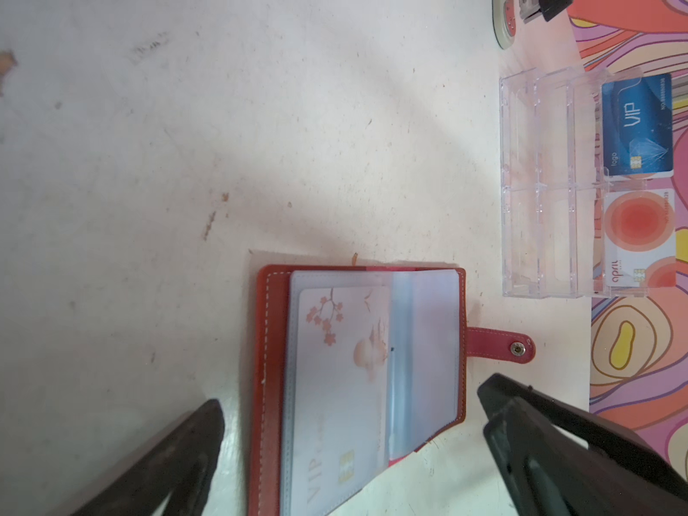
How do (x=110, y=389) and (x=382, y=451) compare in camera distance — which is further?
(x=382, y=451)

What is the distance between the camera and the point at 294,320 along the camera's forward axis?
4.34 inches

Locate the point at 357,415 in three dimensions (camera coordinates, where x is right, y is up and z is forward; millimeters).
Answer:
(7, -67, 133)

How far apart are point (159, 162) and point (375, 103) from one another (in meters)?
0.110

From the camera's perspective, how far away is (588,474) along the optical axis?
2.38 inches

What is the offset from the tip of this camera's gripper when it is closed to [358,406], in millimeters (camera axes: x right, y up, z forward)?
(1, -14, 38)

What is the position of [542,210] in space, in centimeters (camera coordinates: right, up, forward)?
(19.7, 4.4, 26.9)

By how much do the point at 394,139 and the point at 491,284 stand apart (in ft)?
0.531

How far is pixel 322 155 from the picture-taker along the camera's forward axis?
0.133 metres

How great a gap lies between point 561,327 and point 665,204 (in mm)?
220

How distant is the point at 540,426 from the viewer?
0.247 ft

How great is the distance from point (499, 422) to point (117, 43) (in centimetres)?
17.7

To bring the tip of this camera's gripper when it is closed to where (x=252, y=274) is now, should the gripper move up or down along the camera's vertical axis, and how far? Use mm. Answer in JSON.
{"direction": "up", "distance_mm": 44}

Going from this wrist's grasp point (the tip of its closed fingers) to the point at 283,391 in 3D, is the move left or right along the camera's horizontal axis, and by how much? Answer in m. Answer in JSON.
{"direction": "left", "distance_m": 0.028}

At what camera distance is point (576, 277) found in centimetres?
26.3

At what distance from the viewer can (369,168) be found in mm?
151

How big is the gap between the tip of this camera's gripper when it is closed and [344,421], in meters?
0.038

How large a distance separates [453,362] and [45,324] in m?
0.186

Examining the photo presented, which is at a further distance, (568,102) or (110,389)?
(568,102)

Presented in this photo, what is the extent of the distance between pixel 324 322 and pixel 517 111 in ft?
0.947

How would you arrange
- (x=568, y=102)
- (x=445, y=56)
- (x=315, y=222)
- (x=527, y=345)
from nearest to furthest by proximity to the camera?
(x=315, y=222)
(x=527, y=345)
(x=445, y=56)
(x=568, y=102)

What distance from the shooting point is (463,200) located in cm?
21.8

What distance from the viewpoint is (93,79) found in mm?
85

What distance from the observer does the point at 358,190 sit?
0.482ft

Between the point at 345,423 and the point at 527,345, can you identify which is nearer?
the point at 345,423

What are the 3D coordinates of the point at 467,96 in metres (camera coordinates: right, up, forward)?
(0.100, 0.123, 0.224)

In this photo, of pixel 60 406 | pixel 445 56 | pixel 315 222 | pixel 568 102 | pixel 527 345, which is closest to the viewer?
pixel 60 406
